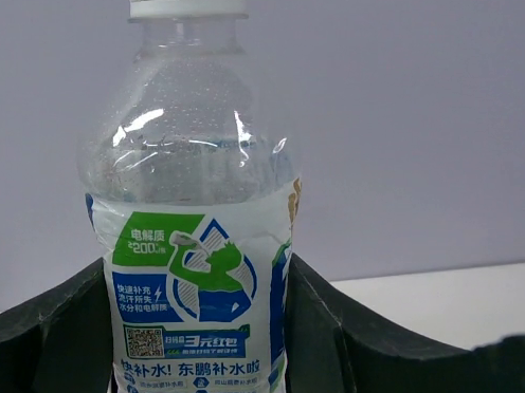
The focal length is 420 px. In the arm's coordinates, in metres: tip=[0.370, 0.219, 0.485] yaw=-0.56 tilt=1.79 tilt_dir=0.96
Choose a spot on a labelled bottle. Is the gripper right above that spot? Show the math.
Labelled bottle: at (188, 165)
Spot straight below the gripper: (201, 262)
Error right in the image ≈ 0.012 m, after correcting for the viewing angle (in raw pixels, the point is left of the landing spot)
Error up in the image ≈ -0.017 m, after correcting for the viewing angle (in raw pixels, the point is above the landing spot)
Image right, in the arm's axes = (cos(yaw), sin(yaw)) = (cos(-0.56), sin(-0.56)) = (0.847, -0.531)
Image up, in the arm's axes = (-sin(yaw), cos(yaw)) = (0.531, 0.847)
Move = error right × image right + error up × image up = 0.012 × (0.847, -0.531) + (-0.017) × (0.531, 0.847) = (0.001, -0.021) m
New position = tip + move = (0.370, 0.219) + (0.001, -0.021) = (0.371, 0.198) m
Distance to move = √(0.001² + (-0.021)²) = 0.021 m
Lined up (within 0.02 m)? 0.021 ≥ 0.02, so no
